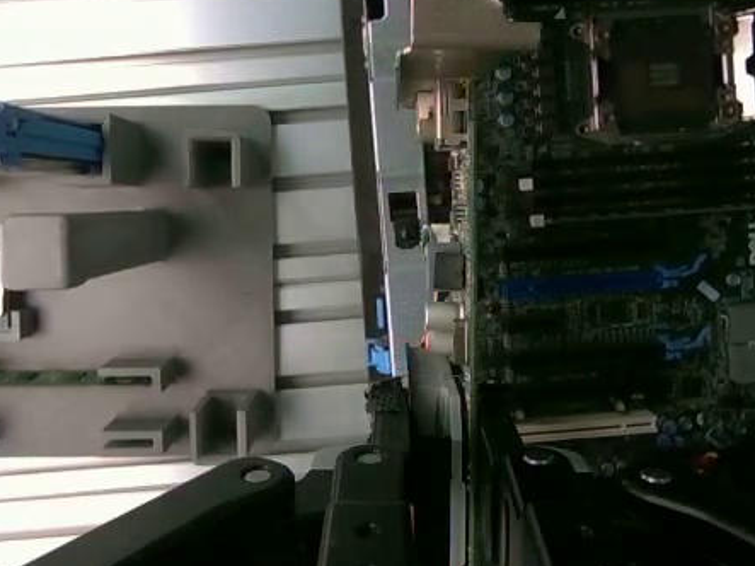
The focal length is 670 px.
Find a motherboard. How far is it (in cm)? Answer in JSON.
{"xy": [682, 215], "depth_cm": 38.5}
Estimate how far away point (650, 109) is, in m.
0.38
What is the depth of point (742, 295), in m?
0.39
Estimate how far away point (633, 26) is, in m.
0.38
